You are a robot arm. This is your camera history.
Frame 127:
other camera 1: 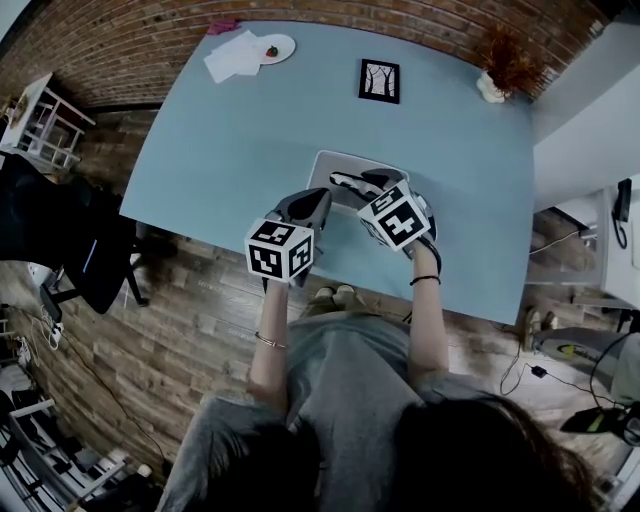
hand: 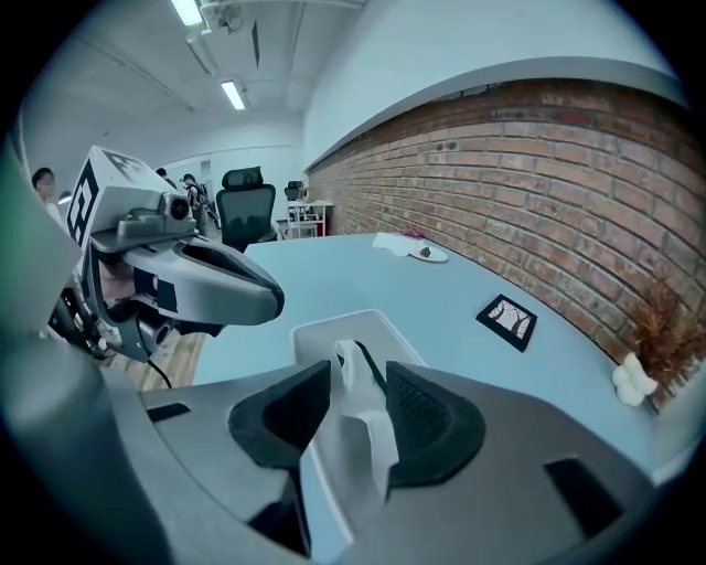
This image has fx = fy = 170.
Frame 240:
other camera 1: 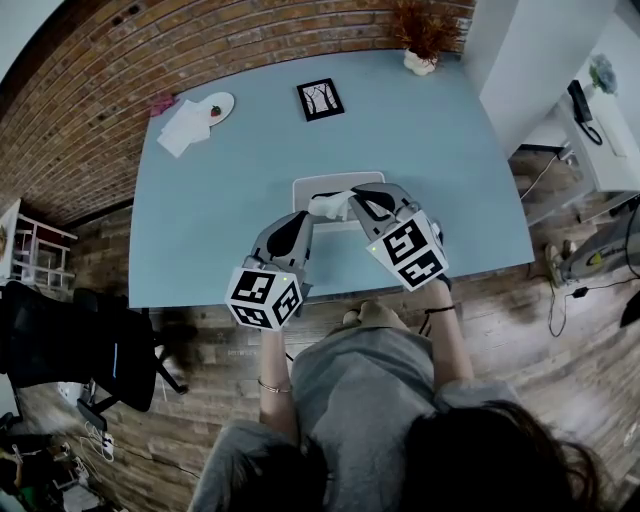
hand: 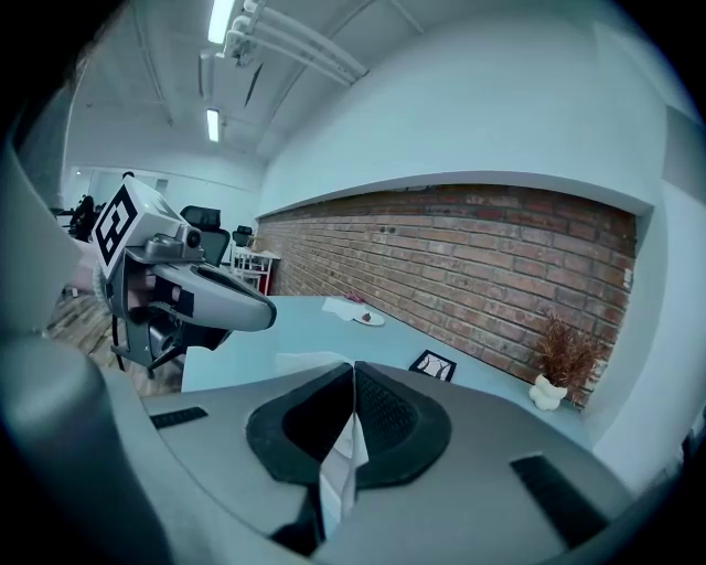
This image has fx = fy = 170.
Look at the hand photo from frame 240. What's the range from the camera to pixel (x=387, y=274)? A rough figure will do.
88 cm.

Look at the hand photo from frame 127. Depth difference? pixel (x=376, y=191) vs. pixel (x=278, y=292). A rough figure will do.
102 cm.

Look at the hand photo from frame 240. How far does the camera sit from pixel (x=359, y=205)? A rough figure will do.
109 cm.

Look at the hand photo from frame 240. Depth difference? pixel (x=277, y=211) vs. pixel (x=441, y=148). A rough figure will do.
182 cm.

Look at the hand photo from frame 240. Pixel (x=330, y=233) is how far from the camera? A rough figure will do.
132 cm.

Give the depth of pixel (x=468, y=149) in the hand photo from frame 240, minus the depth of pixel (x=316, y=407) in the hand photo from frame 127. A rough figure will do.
37 cm.

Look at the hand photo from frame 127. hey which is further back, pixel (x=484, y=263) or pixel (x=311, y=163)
Pixel (x=311, y=163).

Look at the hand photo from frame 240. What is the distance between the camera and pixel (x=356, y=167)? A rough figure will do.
93 cm.

